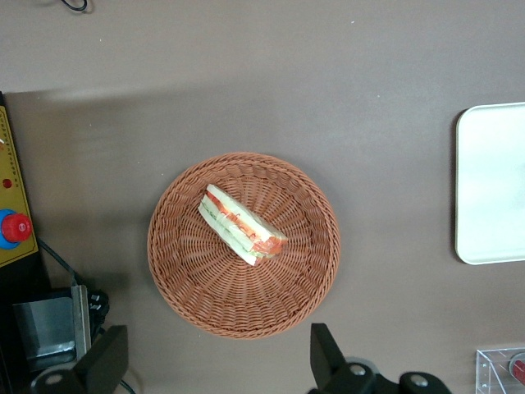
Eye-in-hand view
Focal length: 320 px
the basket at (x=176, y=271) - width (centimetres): 29.1
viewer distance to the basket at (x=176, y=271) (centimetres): 51.4
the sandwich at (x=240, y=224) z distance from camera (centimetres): 42.5
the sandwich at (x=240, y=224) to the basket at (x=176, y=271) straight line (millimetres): 164
